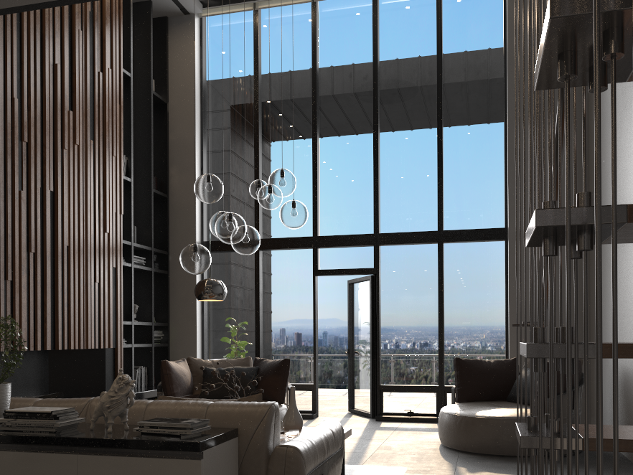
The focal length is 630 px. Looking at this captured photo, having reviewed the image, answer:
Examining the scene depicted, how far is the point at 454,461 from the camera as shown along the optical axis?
5352 mm

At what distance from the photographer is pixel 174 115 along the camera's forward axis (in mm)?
9452

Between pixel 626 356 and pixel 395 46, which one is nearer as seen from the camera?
pixel 626 356

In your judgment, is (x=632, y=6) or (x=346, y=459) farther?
(x=346, y=459)

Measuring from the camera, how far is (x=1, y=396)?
2.93 meters

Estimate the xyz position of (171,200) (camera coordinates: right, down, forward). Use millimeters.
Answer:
(-2091, -513, 9276)

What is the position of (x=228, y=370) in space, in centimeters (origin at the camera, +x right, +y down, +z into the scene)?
(-100, 150, 701)

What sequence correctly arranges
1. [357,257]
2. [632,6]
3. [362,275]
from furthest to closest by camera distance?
1. [362,275]
2. [357,257]
3. [632,6]

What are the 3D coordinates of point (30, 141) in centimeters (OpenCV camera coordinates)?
(-275, -90, 631)

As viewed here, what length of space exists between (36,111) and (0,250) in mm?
1490

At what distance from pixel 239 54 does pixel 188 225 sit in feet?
8.50

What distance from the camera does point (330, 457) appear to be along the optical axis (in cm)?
326

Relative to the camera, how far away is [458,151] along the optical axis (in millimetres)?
8577

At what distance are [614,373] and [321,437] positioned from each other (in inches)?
101

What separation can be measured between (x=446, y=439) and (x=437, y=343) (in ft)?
7.79

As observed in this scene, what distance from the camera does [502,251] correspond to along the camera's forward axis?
8.23m

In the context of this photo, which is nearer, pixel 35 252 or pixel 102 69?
pixel 35 252

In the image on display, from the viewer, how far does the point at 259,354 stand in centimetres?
876

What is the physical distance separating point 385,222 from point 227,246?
7.50 feet

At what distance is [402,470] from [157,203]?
19.0ft

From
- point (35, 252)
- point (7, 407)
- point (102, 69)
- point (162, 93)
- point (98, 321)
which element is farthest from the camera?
point (162, 93)

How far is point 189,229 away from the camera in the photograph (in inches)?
360

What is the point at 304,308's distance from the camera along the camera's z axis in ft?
28.9
